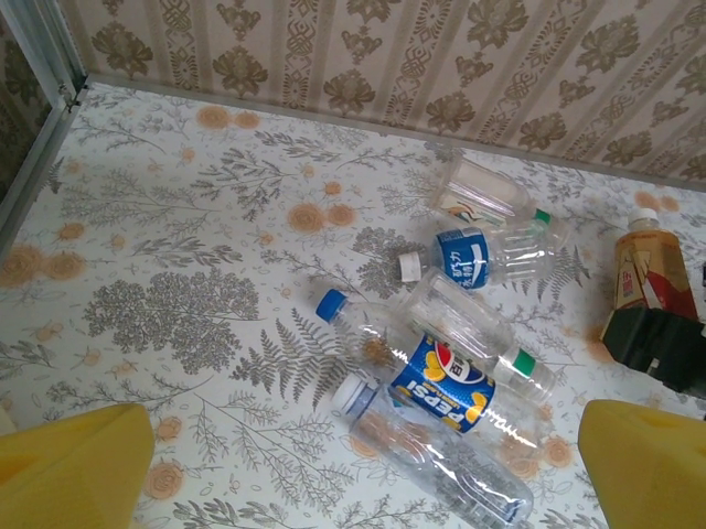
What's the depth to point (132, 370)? The camera is 0.376 m from point (132, 370).
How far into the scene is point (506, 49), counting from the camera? Roughly 0.506 m from the viewpoint.
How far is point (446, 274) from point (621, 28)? It comes to 0.348 m.
